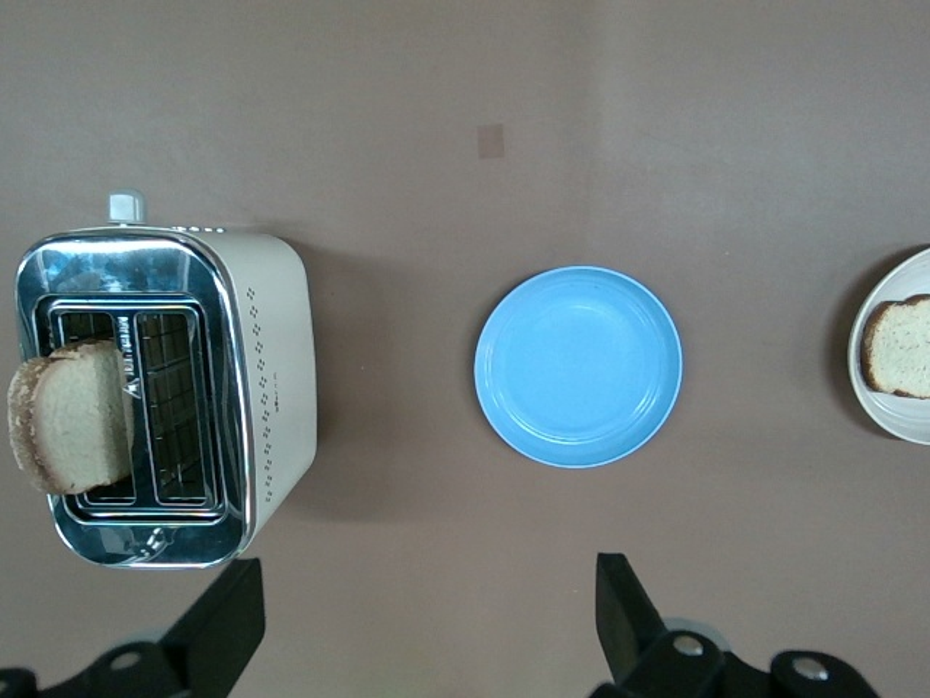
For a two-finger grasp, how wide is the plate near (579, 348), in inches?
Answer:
Roughly 7.8 in.
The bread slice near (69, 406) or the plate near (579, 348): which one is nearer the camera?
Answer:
The bread slice, by the look of it.
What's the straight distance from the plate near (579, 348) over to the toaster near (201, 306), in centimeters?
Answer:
Best guess: 33.7 cm.
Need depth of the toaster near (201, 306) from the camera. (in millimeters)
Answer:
The depth is 374 mm.
